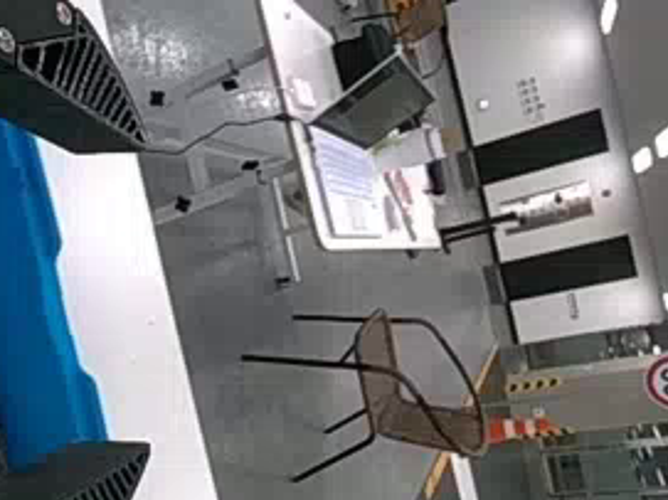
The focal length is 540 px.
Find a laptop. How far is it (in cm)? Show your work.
Pixel: (385, 99)
Edges: (330, 222), (392, 56)
Size in the image = √((392 - 330)² + (222 - 56)²) = 177 px
Actual size ≈ 35.4 cm
Depth = focal length · actual size / size in the image = 540 · 35.4 / 177 = 108.0 cm
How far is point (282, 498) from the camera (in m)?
2.003
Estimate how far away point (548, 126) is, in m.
8.192
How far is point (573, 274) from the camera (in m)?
8.811
